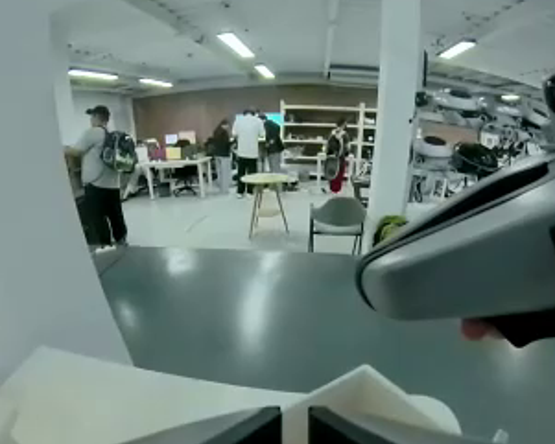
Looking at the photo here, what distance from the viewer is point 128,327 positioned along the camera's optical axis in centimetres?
143.0

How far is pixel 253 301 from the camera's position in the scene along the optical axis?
1.66 meters

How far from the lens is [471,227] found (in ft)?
0.25

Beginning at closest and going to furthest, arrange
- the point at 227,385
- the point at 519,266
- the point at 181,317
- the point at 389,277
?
the point at 519,266 → the point at 389,277 → the point at 227,385 → the point at 181,317

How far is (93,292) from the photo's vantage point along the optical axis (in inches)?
15.21

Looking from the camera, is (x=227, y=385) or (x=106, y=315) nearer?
(x=227, y=385)

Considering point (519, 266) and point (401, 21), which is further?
point (401, 21)

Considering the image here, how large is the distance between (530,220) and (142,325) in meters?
1.74

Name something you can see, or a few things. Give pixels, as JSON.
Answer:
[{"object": "hall", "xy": [251, 157]}]

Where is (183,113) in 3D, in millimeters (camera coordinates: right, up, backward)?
(-1673, 1974, -4841)

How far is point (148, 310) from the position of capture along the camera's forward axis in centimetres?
158.5

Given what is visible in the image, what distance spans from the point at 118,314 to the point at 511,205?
189.9 centimetres

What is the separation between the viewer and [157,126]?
4935mm

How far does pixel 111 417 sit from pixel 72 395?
0.05 meters

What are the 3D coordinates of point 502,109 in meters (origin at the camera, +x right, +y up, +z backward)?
(1.678, 0.923, -1.730)

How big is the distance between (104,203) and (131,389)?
3.03 m

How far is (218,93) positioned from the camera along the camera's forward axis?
4723 mm

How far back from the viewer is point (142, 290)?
5.882 ft
